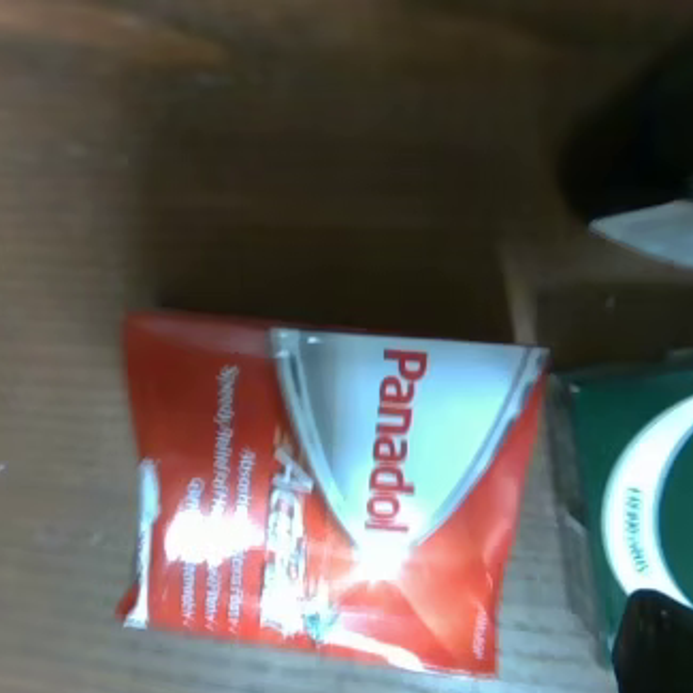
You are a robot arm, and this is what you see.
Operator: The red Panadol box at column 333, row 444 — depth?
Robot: I'd estimate 138 mm.
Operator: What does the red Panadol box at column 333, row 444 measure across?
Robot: roughly 77 mm
